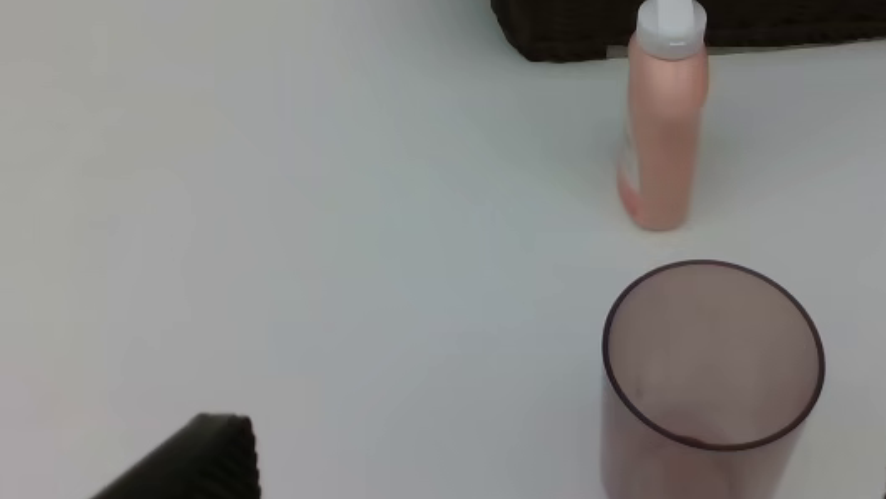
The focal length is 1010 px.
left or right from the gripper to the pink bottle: Right.
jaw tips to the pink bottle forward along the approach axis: 29.4 cm.
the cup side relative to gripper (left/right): Right.
